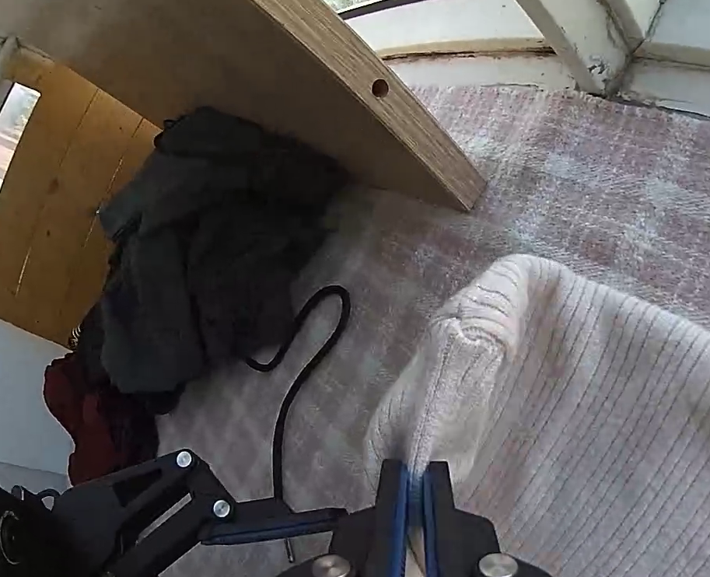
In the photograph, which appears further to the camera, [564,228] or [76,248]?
[76,248]

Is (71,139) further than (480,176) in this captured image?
Yes

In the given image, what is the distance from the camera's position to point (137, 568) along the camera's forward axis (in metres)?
0.141

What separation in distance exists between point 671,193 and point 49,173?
713 mm

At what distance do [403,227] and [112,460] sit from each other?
37.0 centimetres

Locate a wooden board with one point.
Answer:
(163, 10)

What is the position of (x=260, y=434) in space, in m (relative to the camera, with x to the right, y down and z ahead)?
(-0.064, 0.094, 0.302)

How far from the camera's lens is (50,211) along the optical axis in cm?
59.2

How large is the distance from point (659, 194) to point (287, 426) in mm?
238

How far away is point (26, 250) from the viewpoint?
58.7 centimetres

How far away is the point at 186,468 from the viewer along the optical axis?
0.170m

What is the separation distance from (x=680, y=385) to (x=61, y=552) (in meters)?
0.219

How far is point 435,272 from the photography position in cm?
23.9

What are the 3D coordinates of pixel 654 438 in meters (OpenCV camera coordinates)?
(0.090, 0.044, 0.119)

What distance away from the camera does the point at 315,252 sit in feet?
1.052

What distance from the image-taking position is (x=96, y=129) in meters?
0.585

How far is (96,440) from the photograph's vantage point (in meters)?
0.427

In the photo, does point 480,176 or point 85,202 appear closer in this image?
point 480,176
